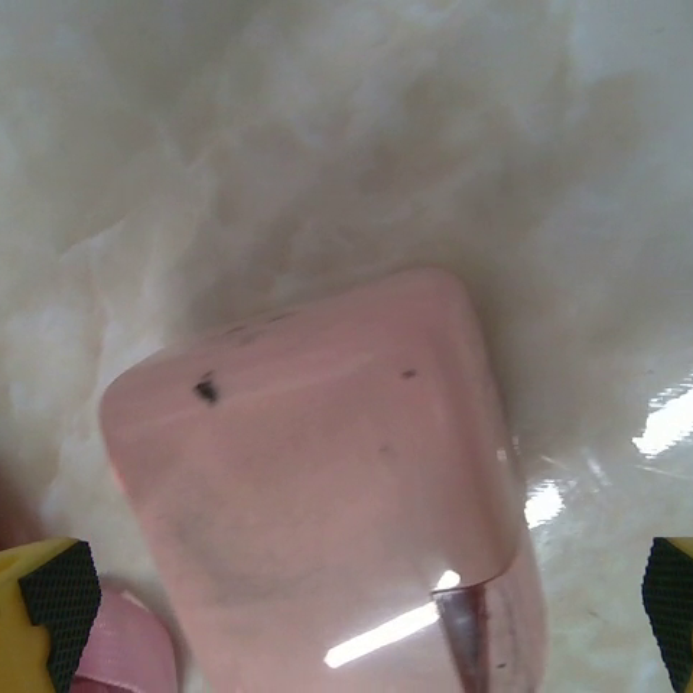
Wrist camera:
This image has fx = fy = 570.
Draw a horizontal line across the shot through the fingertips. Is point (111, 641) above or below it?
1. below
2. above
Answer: 1.
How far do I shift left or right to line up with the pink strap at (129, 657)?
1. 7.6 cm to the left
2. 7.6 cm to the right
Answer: 1.
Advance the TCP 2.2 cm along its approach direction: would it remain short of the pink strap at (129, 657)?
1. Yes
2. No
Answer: 1.
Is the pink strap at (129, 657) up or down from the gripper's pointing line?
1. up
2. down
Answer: 2.
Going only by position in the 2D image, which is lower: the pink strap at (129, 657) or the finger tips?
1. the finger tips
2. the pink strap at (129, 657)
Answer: 2.
